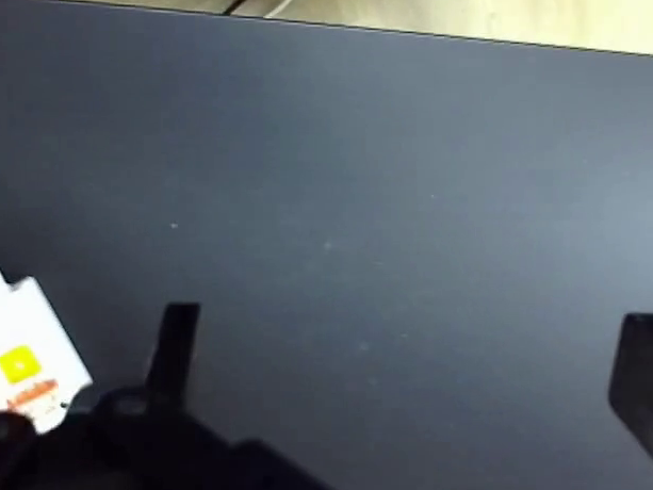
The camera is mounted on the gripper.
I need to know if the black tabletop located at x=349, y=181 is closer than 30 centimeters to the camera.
no
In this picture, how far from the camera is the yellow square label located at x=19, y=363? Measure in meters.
The camera is 0.446 meters from the yellow square label located at x=19, y=363.
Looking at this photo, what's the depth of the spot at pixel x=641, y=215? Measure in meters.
The spot at pixel x=641, y=215 sits about 0.543 meters away.
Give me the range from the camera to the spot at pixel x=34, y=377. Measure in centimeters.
I'd estimate 45.0 centimeters.
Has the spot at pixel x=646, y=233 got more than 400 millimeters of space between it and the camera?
yes
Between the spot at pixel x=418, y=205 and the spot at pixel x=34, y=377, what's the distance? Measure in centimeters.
About 26.1 centimeters.
